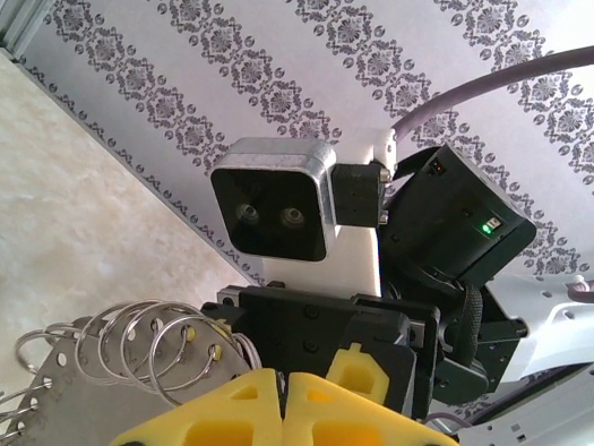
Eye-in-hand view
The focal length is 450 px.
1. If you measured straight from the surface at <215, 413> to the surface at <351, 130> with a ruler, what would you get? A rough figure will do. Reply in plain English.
The distance is about 62 centimeters.
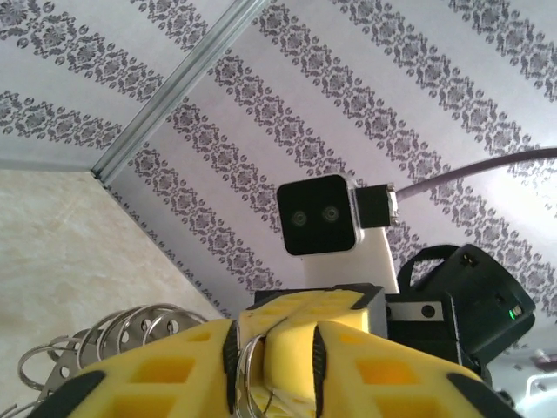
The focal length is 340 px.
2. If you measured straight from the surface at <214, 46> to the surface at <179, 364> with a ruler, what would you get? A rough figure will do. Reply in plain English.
The distance is about 73 centimeters.
